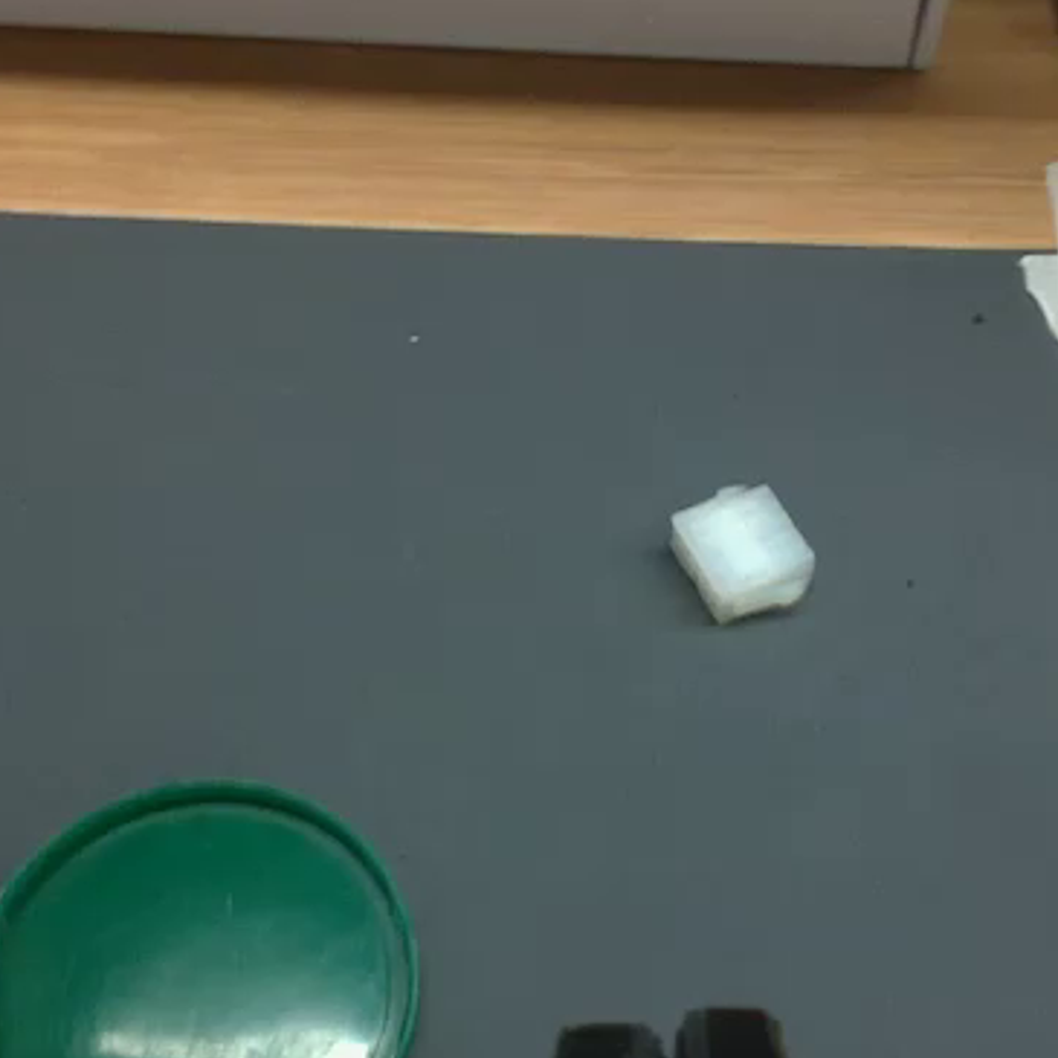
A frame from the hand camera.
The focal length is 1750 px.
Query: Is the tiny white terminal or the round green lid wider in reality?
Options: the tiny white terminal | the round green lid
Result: the round green lid
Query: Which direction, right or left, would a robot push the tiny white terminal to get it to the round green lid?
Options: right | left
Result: left
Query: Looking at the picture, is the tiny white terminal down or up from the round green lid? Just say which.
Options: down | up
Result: up
